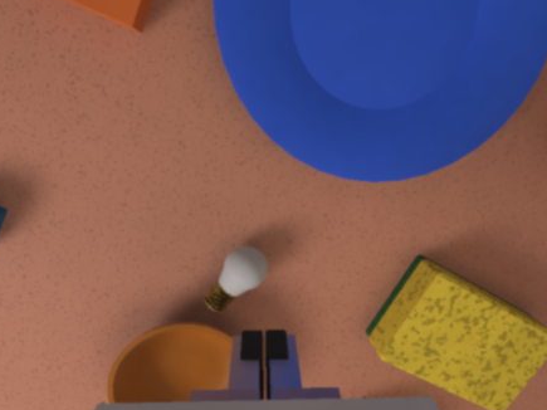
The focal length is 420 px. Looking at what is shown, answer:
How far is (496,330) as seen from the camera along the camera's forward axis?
0.241 meters

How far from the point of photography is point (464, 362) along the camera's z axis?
0.244 metres

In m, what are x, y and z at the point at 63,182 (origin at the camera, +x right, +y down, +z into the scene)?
(-0.112, -0.011, 0.223)

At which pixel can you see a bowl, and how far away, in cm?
(171, 364), 25.3 cm

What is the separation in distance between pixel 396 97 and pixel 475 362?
0.521 feet

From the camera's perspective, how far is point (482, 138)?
227mm

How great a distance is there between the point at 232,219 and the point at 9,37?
140mm

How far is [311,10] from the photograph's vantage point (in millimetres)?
212

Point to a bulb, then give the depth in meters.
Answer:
(237,277), 0.223 meters

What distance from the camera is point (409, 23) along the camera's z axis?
0.716ft

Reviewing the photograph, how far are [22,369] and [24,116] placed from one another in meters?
0.150

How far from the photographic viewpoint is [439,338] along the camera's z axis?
0.781 ft

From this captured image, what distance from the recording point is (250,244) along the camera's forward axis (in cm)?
24.3

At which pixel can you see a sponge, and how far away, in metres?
[459,336], 0.239 metres

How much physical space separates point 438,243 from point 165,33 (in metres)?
0.192

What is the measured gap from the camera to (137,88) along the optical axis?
21.5 cm

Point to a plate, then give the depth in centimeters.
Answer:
(386, 34), 21.8 centimeters

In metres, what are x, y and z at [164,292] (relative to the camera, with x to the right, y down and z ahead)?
(-0.064, 0.052, 0.245)
